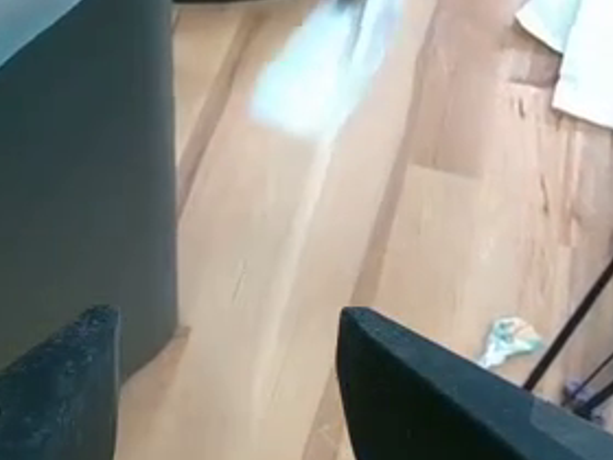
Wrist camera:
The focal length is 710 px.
[request] Has the surface at (421, 415) got more than 5.9 centimeters of space between it and the camera?
[reply] Yes.
[request] Has the surface at (233, 320) got more than 90 centimeters of space between it and the camera?
[reply] No.
[request] Has the surface at (265, 62) got more than 20 centimeters of space between it and the camera?
[reply] Yes.
